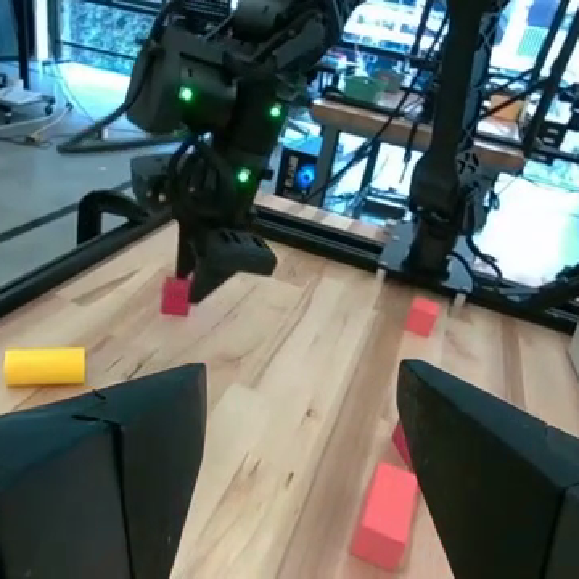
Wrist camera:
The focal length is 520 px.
**Question:** If someone said the camera shows the orange block near 390,504 on the gripper's left, would you agree or disagree?
**Answer:** Disagree.

**Question:** Sweeping left in the camera image, does the gripper travel away from or toward the orange block near 390,504?
**Answer:** Away from.

**Question:** Discarding the one that sits higher in the picture, which of the yellow block near 50,367 or the orange block near 390,504 is kept?
**Answer:** The orange block.

**Question:** Is the yellow block near 50,367 inside a full-height crop that spans from the image's right edge to the gripper?
**Answer:** No.

**Question:** If the image is covered over from the bottom upward, is the orange block near 390,504 hidden before the yellow block near 50,367?
**Answer:** Yes.

